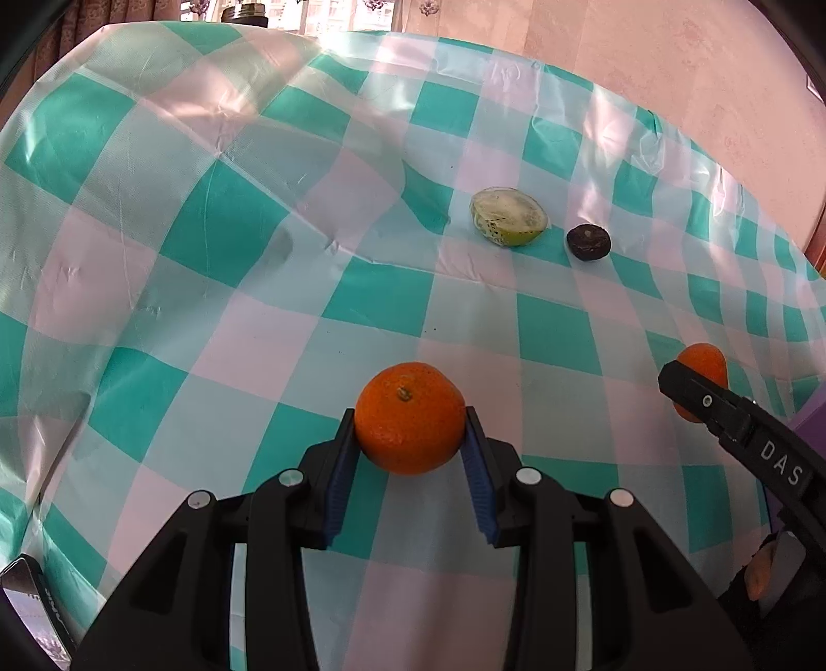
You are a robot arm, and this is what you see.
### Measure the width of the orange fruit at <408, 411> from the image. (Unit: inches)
1.5

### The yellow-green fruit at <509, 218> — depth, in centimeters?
22.1

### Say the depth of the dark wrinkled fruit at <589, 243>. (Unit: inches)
9.4

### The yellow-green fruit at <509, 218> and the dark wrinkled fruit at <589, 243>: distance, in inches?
3.3

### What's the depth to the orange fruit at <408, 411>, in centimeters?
10.0

